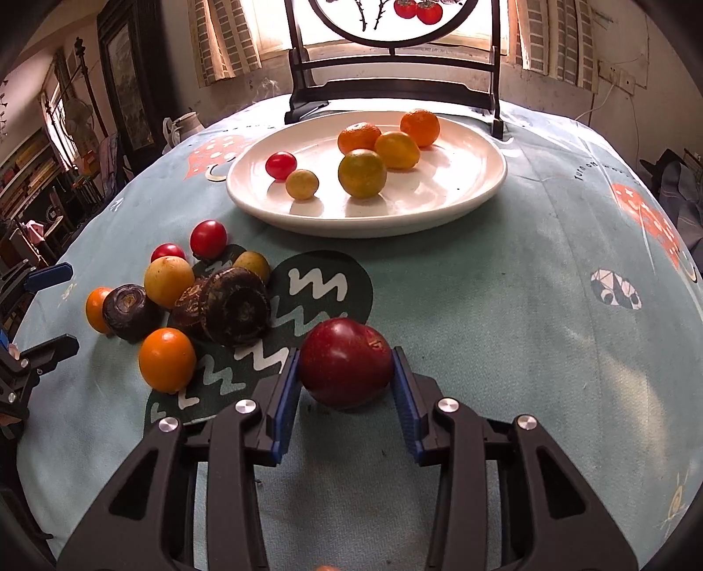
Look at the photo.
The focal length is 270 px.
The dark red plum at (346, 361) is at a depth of 9.8 cm.
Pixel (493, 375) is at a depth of 11.1 cm.
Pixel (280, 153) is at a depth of 23.1 cm.
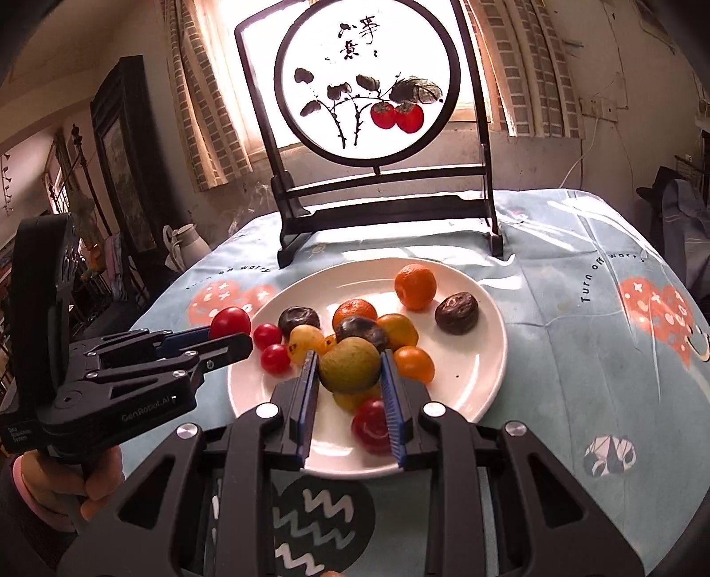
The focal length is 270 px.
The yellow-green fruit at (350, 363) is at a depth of 10.9 cm.
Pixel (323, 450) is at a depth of 17.7 cm.
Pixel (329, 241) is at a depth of 48.0 cm.
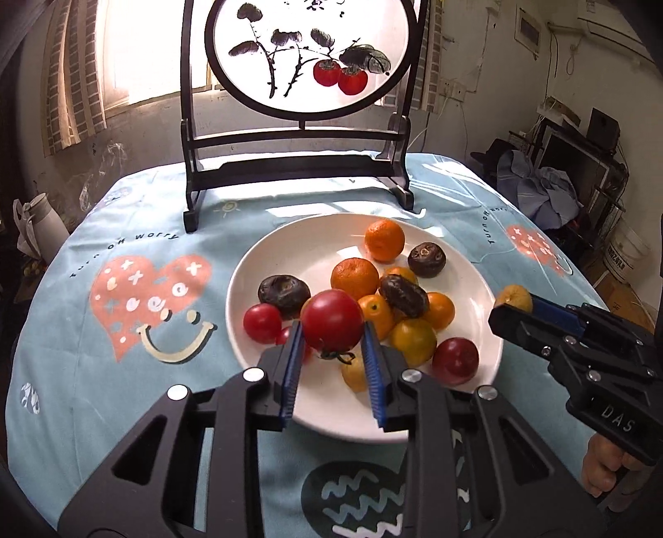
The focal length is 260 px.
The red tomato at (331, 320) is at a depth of 10.9 cm.
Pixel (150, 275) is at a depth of 23.3 cm.
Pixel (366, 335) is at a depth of 11.2 cm.
